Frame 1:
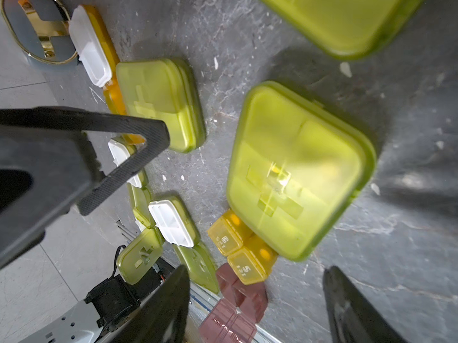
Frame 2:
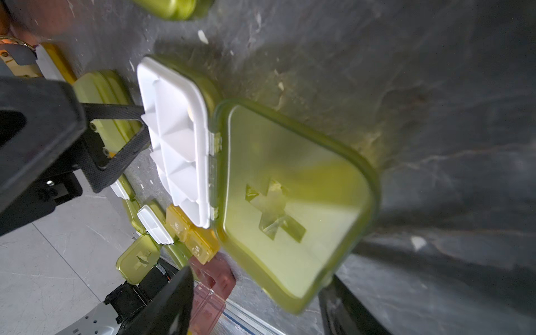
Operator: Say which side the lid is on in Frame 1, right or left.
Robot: right
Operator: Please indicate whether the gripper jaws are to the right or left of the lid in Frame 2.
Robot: right
